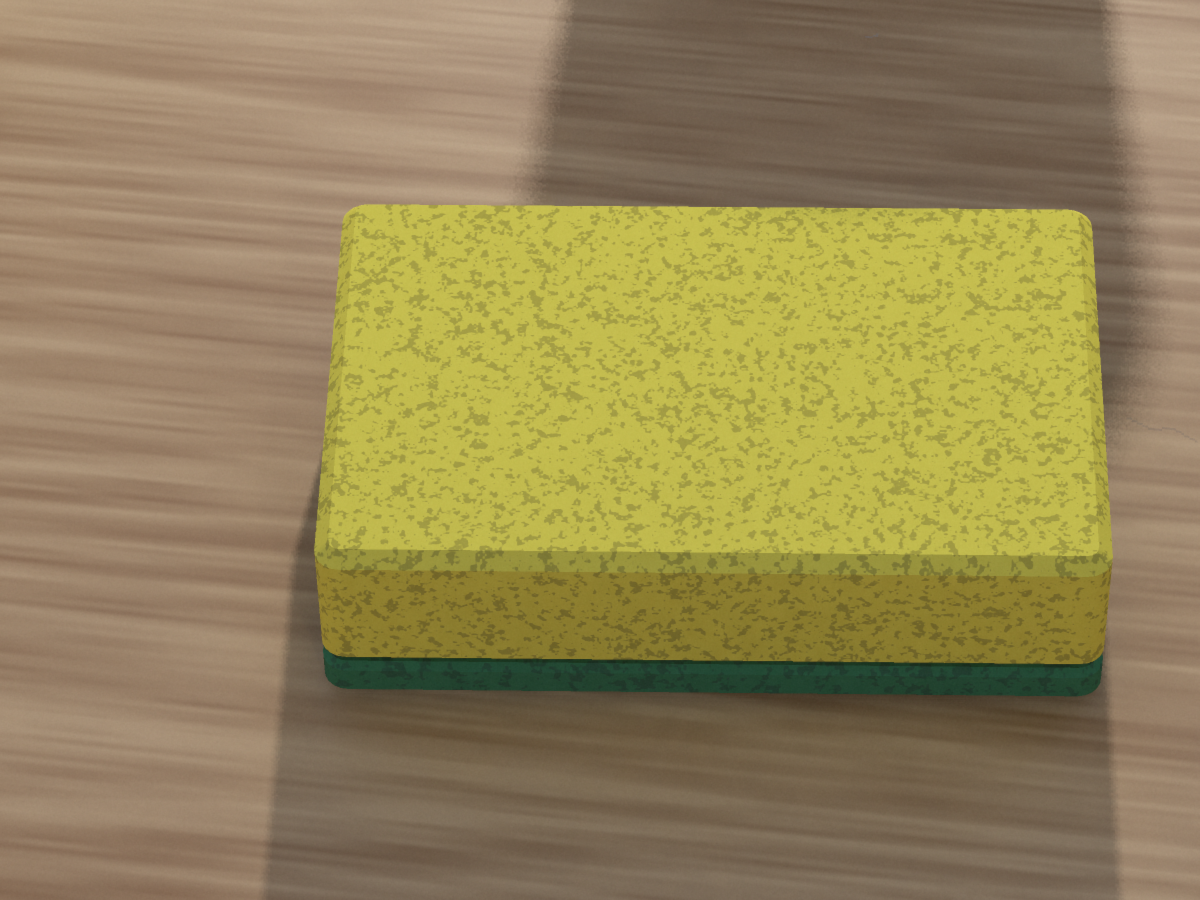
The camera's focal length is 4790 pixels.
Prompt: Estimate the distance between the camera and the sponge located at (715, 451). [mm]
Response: 663

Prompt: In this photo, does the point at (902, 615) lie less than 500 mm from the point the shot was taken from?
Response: no

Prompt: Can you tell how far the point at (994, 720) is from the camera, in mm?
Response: 667

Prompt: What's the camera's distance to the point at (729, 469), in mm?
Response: 661

